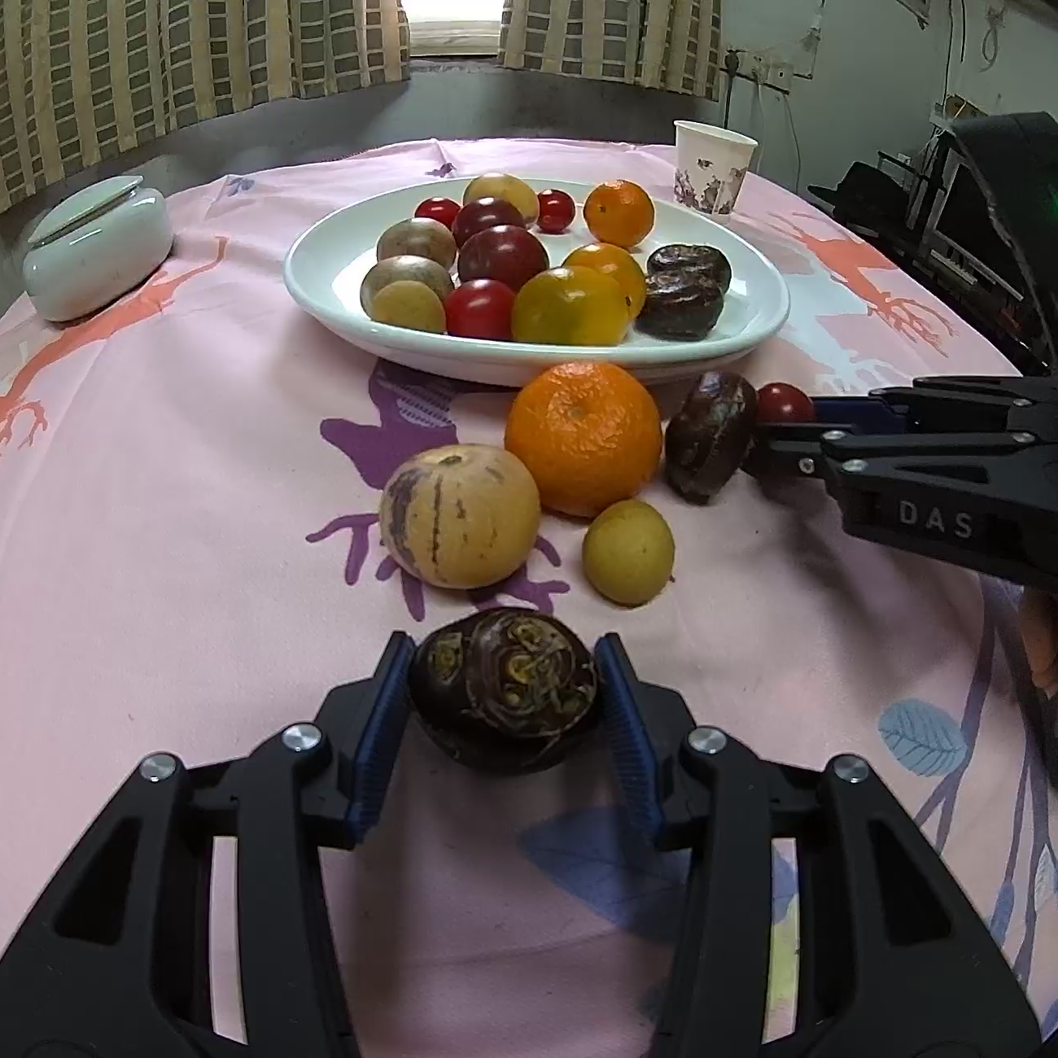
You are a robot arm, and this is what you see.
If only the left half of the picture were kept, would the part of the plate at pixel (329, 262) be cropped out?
no
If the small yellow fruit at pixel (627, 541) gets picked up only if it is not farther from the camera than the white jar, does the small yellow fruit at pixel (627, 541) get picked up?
yes
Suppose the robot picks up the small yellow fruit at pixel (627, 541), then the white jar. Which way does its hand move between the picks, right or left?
left
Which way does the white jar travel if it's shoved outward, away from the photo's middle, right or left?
left
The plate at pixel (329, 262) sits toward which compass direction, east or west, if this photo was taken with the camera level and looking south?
east
